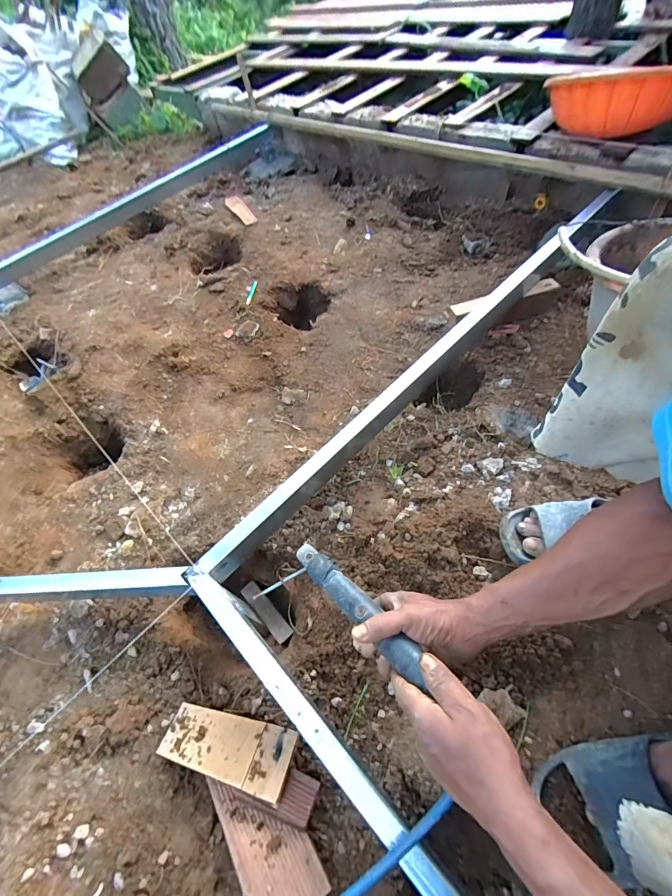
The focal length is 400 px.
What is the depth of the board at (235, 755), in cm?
55.2
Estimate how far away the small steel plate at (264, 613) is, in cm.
76.0
